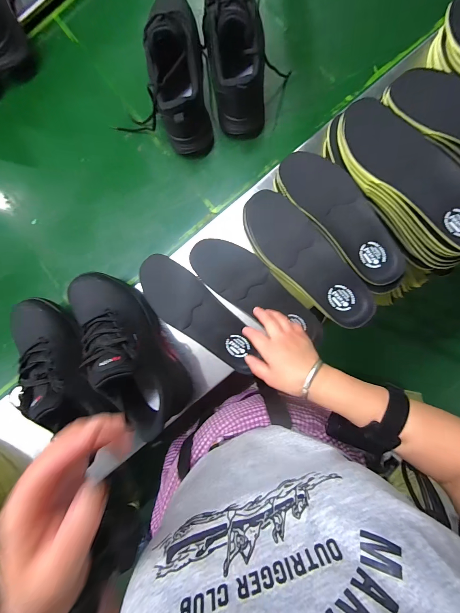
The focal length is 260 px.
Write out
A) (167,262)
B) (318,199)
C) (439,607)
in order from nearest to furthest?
1. (439,607)
2. (318,199)
3. (167,262)

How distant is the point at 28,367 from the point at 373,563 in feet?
1.492

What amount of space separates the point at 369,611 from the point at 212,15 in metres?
0.662

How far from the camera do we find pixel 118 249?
53.5cm

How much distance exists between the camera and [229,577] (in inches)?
6.97

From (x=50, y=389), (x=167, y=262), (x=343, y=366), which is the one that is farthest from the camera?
(x=343, y=366)

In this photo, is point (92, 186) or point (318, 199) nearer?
point (318, 199)

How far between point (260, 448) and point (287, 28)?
736mm

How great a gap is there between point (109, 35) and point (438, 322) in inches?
59.48

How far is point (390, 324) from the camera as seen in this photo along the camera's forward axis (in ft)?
4.164

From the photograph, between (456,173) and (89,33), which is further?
(89,33)

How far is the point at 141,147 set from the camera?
20.55 inches

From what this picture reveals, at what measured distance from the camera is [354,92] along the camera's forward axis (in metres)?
0.495

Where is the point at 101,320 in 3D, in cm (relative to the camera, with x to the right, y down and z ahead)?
(-19.5, 2.2, 39.8)

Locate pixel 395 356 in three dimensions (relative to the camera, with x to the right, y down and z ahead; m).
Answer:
(0.809, 0.247, 1.284)

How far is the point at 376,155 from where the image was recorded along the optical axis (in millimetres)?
441

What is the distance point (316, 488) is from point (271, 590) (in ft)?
0.234

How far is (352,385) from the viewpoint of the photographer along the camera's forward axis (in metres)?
0.318

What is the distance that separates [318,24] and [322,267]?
48.6cm

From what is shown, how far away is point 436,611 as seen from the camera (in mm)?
139

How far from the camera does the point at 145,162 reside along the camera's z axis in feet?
1.720

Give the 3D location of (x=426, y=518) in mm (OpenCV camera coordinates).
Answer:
(140, 150, 186)

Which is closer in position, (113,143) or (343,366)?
(113,143)
